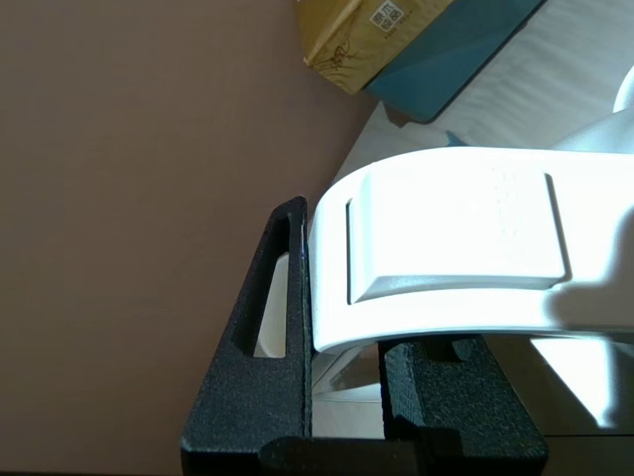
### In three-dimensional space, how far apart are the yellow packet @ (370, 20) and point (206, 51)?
165 millimetres.

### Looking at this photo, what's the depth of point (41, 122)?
402 millimetres.

